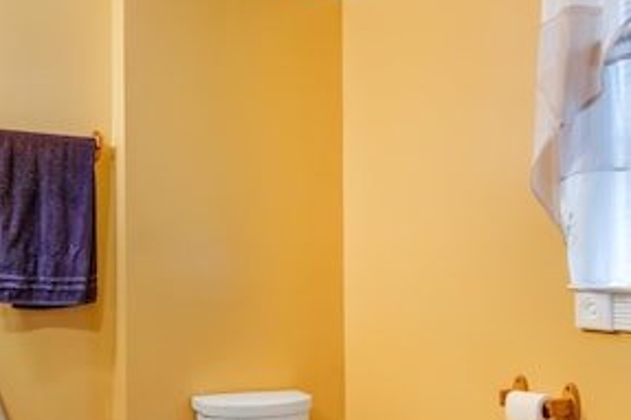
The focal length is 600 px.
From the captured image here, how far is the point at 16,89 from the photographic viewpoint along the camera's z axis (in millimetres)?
2071

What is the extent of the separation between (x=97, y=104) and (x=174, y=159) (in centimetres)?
37

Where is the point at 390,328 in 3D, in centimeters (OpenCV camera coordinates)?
(26, 44, 219)

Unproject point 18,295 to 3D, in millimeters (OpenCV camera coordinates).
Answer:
(-1000, 288, 1897)

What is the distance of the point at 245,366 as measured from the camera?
2205 mm

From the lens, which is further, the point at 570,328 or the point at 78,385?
the point at 78,385

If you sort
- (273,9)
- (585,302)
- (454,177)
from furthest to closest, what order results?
(273,9) > (454,177) > (585,302)

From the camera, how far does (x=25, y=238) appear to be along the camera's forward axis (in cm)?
194

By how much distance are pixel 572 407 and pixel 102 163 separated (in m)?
1.69

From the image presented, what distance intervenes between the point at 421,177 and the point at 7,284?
56.1 inches

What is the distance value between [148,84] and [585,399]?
1669 mm

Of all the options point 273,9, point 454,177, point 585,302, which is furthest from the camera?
point 273,9

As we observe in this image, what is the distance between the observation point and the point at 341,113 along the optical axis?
2.54 meters

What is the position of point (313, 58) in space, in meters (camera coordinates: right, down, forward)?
(-0.03, -0.59, 2.51)

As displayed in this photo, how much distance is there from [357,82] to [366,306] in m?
0.88

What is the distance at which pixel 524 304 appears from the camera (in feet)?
5.62

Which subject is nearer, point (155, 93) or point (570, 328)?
point (570, 328)

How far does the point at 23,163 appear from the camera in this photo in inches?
77.2

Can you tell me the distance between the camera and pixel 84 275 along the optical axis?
2.01 m

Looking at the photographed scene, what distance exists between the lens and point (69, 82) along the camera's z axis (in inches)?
85.3

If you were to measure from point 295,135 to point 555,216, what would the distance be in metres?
1.11

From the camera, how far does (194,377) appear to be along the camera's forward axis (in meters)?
2.10

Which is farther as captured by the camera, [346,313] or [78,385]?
[346,313]
